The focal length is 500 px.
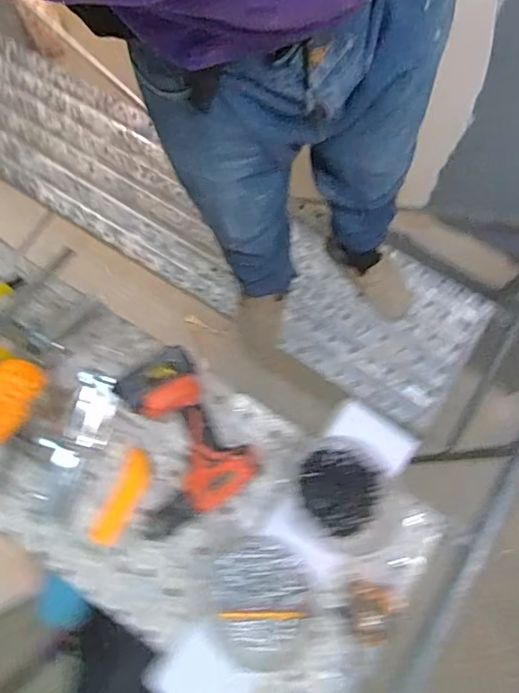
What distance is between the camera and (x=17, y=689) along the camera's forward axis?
195.8 centimetres

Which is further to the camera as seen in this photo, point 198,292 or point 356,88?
point 198,292

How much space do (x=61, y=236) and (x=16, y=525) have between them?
185.7 cm

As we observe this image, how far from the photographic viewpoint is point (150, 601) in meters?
0.740

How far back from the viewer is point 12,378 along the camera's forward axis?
60.9 cm

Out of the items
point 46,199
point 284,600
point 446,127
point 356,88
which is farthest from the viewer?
point 46,199

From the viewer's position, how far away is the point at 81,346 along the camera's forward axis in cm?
84.7

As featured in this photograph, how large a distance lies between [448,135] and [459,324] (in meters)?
0.462

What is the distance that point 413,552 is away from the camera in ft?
2.436

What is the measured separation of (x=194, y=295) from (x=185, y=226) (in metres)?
0.201

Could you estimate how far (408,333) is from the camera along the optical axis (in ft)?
4.160

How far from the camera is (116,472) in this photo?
796 mm

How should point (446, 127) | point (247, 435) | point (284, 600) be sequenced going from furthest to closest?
point (446, 127) → point (247, 435) → point (284, 600)

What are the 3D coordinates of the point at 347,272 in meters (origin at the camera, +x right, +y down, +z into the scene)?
(0.230, -0.191, 1.305)

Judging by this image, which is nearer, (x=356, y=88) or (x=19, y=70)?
(x=356, y=88)

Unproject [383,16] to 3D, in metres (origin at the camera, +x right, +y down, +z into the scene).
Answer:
(0.125, -0.331, 0.504)

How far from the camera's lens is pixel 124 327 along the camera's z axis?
0.857 metres

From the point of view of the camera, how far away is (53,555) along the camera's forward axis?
0.783 m

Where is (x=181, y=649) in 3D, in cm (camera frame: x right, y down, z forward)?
(-11.0, 43.0, 71.3)

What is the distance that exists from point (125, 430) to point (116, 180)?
879 millimetres

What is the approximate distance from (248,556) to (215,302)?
720mm

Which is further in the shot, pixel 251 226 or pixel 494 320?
pixel 494 320

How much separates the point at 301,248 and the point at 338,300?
0.557ft
